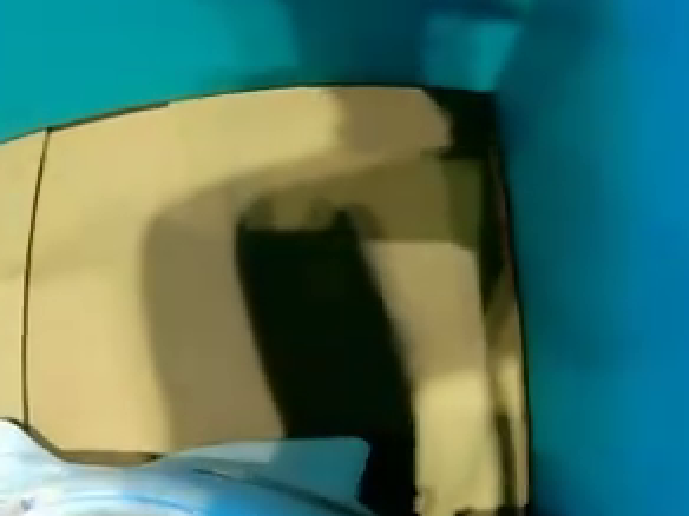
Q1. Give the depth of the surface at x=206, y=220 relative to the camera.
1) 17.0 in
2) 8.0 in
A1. 2

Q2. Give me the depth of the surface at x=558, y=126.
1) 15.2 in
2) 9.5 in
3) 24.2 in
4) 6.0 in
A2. 4

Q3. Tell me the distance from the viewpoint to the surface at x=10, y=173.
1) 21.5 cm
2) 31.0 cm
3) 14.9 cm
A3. 1

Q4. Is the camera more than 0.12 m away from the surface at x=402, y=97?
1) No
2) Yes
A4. 2

